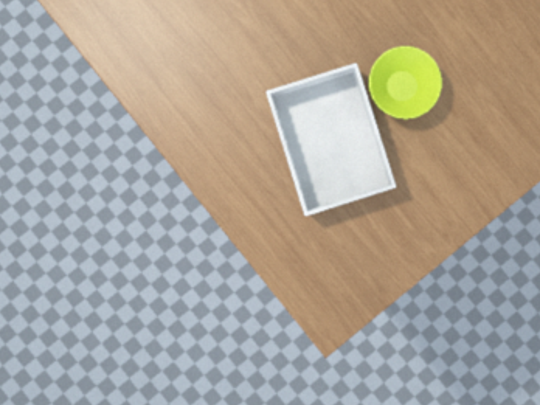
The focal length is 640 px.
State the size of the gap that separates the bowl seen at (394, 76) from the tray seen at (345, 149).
Roughly 0.7 cm
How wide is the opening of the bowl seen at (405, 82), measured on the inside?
Roughly 8.9 cm
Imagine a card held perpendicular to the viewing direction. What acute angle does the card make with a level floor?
Roughly 6°
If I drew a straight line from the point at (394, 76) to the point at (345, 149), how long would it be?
Roughly 11.7 cm
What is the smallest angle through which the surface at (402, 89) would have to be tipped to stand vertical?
Roughly 90°
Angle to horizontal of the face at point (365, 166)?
Roughly 0°
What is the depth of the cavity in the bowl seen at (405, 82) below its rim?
Roughly 3.6 cm
